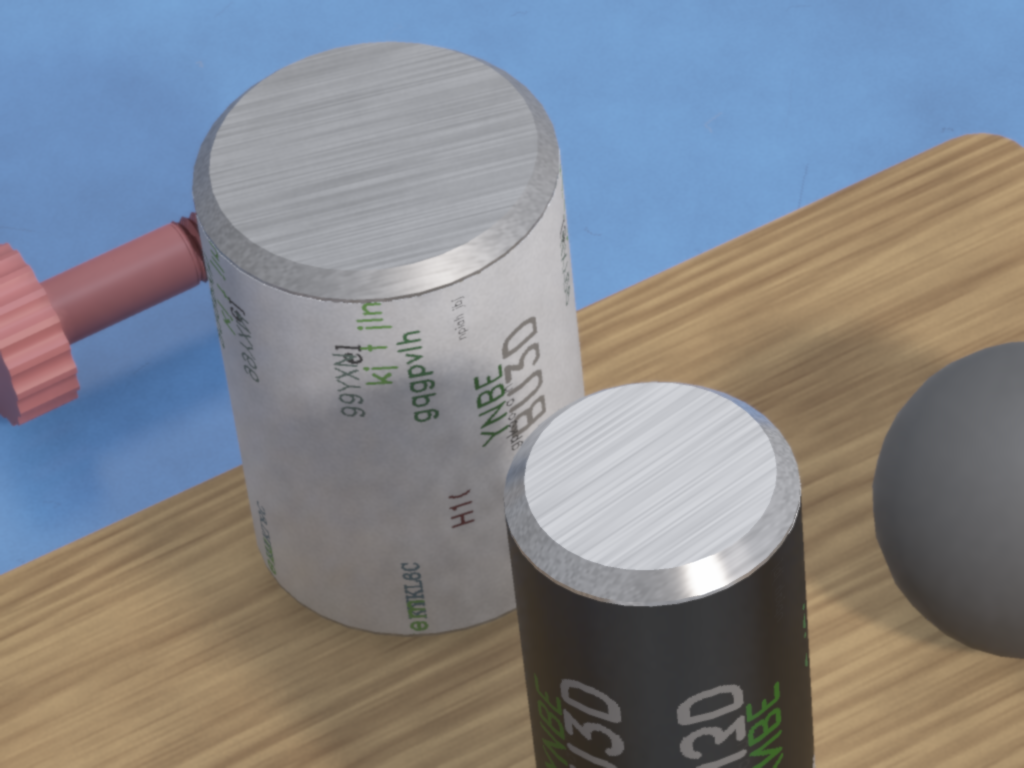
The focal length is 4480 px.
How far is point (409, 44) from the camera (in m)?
0.92
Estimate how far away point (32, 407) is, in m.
0.99
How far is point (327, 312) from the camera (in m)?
0.88
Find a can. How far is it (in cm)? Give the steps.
Pixel: (388, 323)
Edge pixels: (353, 45), (459, 630)
Size in pixels = sqrt((459 - 353)^2 + (630 - 45)^2) = 595 px
Actual size ≈ 12.6 cm
Depth = focal length * actual size / size in pixels = 4480 * 12.6 / 595 = 94.9 cm
